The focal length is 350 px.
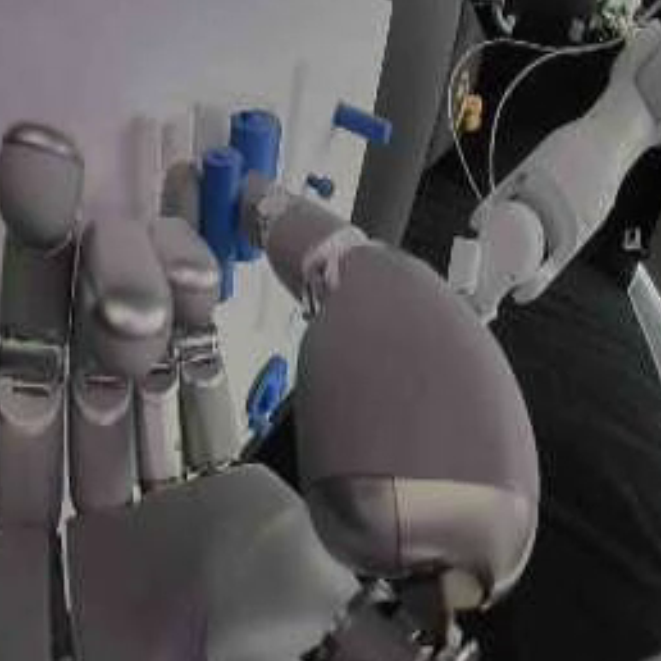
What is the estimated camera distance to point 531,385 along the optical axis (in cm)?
141.0

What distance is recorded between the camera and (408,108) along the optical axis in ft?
1.487

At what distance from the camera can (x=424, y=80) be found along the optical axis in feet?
1.553

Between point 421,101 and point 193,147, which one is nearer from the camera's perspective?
point 193,147

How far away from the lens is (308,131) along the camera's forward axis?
22.8 centimetres

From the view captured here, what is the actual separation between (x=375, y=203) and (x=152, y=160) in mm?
390

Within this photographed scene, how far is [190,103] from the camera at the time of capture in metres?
0.132

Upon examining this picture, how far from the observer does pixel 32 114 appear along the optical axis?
2.87 inches

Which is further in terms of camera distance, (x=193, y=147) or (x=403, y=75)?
(x=403, y=75)

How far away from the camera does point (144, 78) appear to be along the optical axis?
0.348 ft

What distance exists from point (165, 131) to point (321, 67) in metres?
0.134

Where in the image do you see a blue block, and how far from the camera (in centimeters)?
(254, 147), 14.2 centimeters

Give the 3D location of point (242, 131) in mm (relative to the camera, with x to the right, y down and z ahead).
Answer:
(-37, -70, 137)

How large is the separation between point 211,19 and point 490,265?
0.374 metres

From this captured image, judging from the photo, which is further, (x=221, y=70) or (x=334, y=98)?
(x=334, y=98)

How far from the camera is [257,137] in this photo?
14.0 centimetres

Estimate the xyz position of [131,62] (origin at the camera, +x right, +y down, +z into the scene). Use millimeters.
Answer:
(-72, -82, 98)

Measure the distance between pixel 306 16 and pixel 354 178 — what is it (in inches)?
7.22

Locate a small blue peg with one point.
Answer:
(216, 193)
